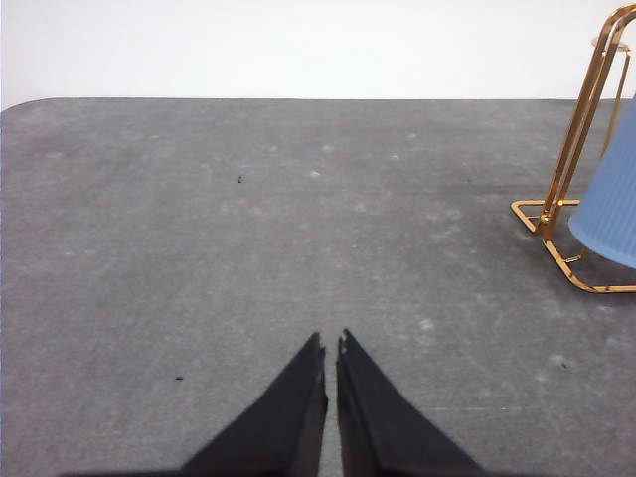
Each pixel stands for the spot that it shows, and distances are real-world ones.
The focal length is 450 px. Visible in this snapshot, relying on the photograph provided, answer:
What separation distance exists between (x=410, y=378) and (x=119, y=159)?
1.345 ft

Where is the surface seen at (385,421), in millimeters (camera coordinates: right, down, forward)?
(10, 33, 81)

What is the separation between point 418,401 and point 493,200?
9.98 inches

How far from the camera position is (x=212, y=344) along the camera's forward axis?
0.276 m

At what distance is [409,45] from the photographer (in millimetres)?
670

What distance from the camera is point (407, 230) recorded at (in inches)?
15.30

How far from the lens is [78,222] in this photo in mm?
393

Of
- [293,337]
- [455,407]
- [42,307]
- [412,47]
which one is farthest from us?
[412,47]

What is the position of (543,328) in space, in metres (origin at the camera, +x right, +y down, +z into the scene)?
(0.136, 0.058, 0.291)

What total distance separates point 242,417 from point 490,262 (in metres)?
0.302

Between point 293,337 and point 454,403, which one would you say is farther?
point 293,337

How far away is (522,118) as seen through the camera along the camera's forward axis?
2.094 feet

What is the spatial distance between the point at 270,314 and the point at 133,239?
150mm

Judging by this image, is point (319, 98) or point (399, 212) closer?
point (399, 212)

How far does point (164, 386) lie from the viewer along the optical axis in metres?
0.250

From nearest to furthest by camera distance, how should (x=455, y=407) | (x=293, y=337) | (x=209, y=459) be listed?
(x=209, y=459) < (x=455, y=407) < (x=293, y=337)

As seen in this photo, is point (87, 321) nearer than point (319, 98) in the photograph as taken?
Yes

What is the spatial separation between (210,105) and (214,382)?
0.514m

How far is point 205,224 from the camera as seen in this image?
392 mm

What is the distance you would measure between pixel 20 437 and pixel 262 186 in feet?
0.950

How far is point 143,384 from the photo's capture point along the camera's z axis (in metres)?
0.251

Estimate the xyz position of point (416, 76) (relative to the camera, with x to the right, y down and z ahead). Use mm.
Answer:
(132, -249, 695)

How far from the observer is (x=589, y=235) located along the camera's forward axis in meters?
0.294
